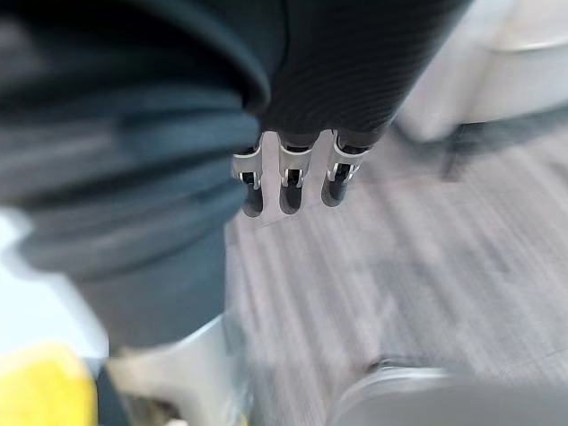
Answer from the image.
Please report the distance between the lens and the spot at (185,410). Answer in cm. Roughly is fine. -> 10 cm
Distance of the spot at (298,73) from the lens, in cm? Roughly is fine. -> 7 cm
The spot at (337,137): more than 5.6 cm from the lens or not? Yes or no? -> yes
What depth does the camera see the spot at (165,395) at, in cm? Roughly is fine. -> 9 cm
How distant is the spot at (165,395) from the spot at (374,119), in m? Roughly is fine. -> 0.12 m
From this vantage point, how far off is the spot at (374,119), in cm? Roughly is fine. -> 9 cm
